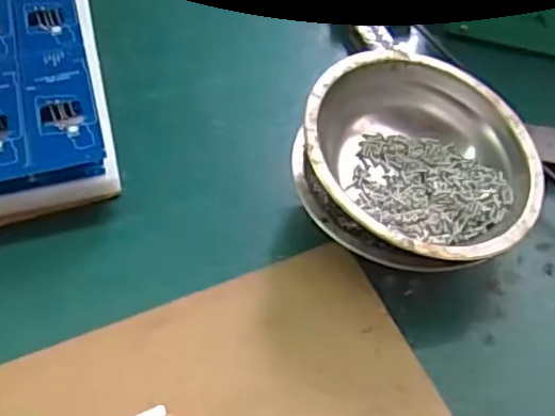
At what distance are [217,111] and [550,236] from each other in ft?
0.710

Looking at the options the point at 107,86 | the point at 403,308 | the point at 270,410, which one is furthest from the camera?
the point at 107,86

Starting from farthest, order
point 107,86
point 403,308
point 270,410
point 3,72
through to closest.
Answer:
point 107,86
point 3,72
point 403,308
point 270,410

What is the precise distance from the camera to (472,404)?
1.007ft

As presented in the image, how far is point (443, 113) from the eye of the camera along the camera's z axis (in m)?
0.354

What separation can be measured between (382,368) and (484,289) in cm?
7.5

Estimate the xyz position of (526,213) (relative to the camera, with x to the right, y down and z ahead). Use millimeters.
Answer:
(126, 3, 326)

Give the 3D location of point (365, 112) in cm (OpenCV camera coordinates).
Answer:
(4.8, -5.2, 35.0)

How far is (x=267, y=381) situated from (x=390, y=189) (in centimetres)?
12.3

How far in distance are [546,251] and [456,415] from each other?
0.377ft

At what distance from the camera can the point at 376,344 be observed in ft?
1.060

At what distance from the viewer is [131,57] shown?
1.449 feet

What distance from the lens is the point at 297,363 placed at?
314mm

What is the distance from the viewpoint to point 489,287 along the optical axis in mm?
348

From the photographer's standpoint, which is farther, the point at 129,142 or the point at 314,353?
the point at 129,142

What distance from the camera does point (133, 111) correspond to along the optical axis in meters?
0.412

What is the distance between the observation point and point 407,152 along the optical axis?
372mm

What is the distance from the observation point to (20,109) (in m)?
0.357

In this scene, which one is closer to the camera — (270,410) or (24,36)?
(270,410)

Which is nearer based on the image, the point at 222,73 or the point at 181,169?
the point at 181,169

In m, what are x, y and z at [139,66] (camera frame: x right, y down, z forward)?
(-0.095, -0.097, 0.437)

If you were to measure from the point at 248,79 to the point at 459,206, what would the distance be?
0.562ft

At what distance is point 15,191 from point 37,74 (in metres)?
0.073
